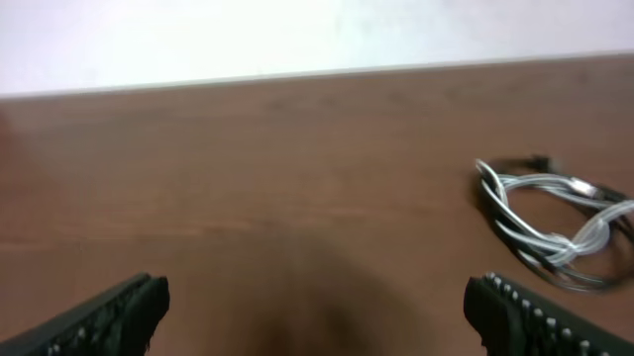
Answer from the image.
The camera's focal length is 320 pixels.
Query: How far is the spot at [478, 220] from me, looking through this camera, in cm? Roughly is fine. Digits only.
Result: 34
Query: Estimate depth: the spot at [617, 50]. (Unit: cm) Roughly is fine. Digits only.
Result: 62
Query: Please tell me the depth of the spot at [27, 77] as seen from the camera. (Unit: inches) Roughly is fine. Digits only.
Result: 22
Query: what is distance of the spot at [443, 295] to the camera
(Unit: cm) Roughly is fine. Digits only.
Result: 28
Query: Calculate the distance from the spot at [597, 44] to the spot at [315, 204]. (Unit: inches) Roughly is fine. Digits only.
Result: 26
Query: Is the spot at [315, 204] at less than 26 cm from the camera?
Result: No
